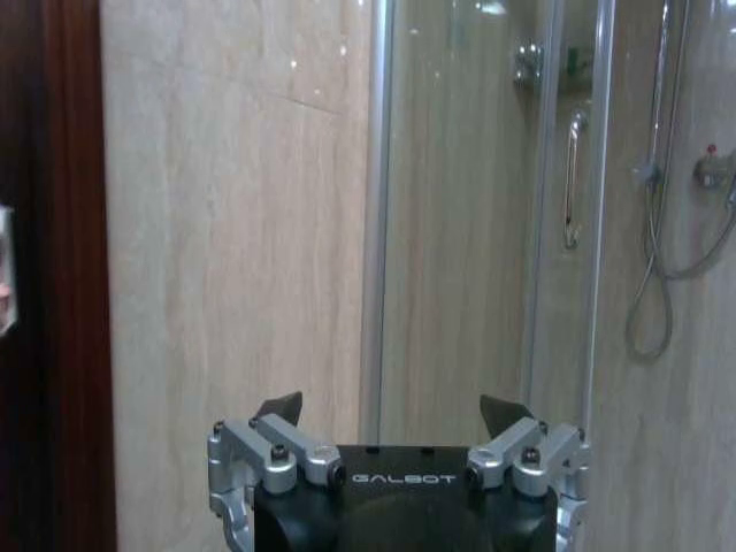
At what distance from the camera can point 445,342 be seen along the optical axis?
0.713 metres

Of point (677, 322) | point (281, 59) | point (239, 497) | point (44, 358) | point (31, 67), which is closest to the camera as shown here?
point (239, 497)

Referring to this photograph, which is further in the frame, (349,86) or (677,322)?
(677,322)

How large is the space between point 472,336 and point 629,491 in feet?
3.013

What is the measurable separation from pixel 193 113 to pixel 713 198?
1305 millimetres

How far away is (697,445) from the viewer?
3.474 feet

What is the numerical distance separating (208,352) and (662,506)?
132.0 cm

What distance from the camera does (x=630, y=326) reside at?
1.169 meters

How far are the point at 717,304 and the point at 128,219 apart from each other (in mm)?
1400

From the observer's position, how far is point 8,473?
21.47 inches

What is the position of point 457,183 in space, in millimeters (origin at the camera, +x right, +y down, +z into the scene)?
(155, -135, 691)

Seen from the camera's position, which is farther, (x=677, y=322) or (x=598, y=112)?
(x=677, y=322)

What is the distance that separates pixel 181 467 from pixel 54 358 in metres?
0.222

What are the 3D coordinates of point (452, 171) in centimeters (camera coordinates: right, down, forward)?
(14.8, -15.2, 69.9)

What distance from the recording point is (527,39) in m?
0.596

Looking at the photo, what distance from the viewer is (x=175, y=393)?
599 millimetres

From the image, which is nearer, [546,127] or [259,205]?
[546,127]

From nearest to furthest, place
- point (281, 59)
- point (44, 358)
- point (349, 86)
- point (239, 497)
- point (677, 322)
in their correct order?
point (239, 497) < point (44, 358) < point (281, 59) < point (349, 86) < point (677, 322)

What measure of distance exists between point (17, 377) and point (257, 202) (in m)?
0.395

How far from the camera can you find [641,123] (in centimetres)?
114.2

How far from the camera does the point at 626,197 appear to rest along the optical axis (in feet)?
3.860

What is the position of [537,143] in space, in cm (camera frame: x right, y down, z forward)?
(25.9, -16.2, 58.5)

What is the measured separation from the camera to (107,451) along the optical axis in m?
0.532
